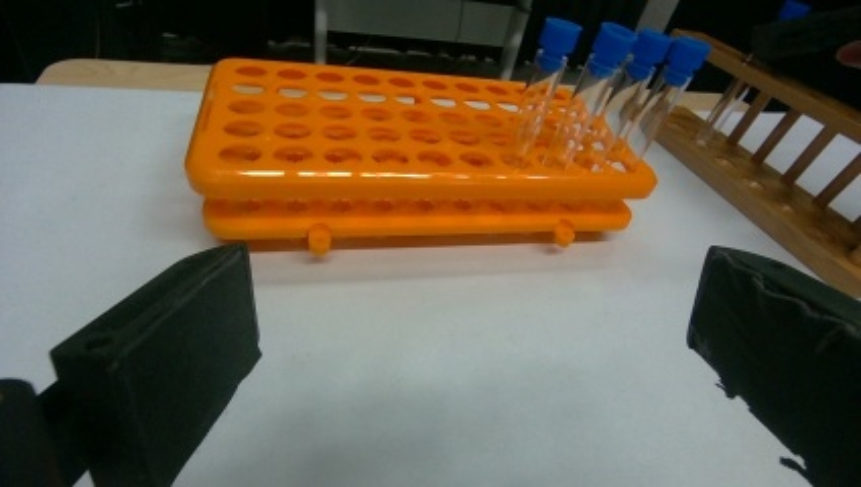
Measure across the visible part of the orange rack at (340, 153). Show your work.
Real size ≈ 23.8 cm
Edges: (189, 149), (652, 186)
Size in pixels = √((652 − 189)² + (186 − 149)²) = 464 px
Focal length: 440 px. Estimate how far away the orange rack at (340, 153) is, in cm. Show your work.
Distance = focal length × real size ÷ size in pixels = 440 × 23.8 ÷ 464 = 22.6 cm
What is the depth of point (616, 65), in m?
0.195
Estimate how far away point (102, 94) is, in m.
0.300
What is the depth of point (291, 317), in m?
0.194
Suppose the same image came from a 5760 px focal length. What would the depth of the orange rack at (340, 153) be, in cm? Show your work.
Distance = focal length × real size ÷ size in pixels = 5760 × 23.8 ÷ 464 = 295.4 cm
